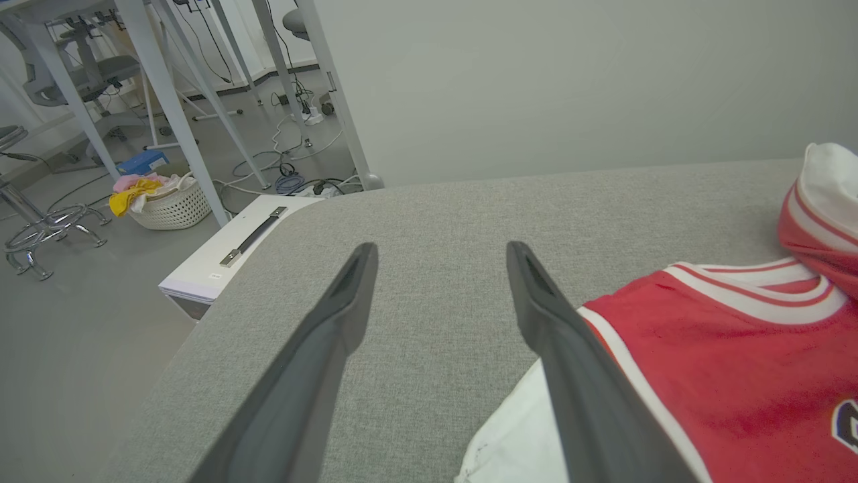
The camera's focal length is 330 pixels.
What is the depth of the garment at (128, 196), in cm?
108.1
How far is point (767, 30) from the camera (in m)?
0.43
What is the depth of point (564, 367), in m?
0.07
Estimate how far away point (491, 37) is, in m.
0.50
